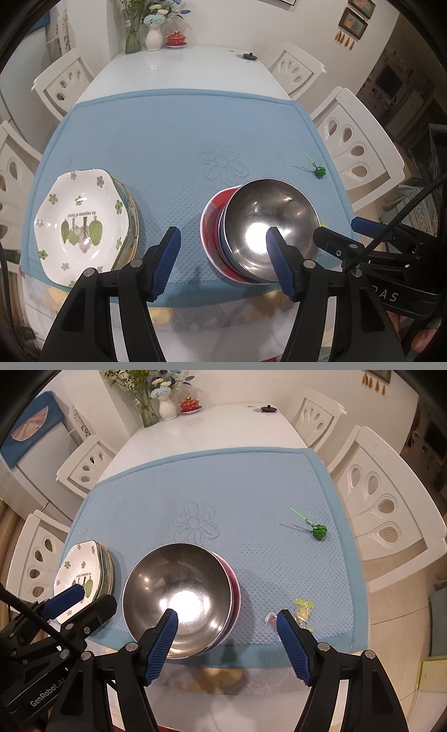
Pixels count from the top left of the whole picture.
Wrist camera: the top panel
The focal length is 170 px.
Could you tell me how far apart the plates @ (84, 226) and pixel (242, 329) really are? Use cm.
Estimated: 29 cm.
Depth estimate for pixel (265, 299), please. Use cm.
Approximately 21 cm.
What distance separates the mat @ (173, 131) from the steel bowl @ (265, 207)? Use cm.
Somewhere around 26 cm.
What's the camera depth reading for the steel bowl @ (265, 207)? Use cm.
That's 20 cm.
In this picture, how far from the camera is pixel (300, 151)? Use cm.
The camera is 38 cm from pixel (300, 151).
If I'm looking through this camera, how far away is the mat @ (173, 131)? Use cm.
I'd say 34 cm.
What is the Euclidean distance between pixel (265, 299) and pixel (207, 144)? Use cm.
~30 cm
